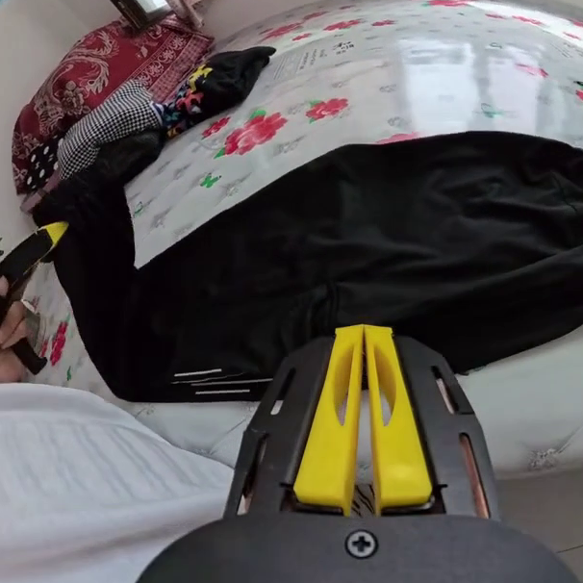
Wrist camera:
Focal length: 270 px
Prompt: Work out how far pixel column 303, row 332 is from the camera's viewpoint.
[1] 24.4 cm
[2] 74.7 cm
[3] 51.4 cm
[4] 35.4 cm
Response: 4

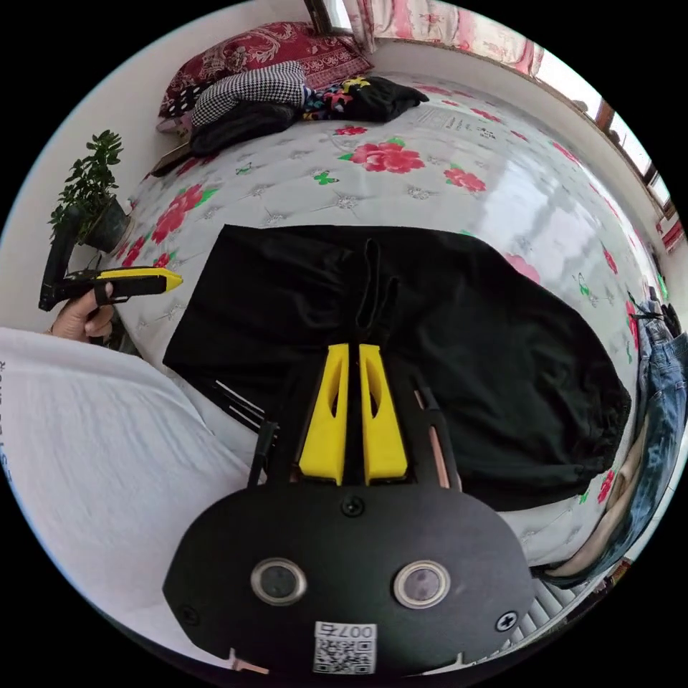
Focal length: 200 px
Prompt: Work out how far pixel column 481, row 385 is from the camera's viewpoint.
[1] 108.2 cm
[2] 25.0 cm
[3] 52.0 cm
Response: 2

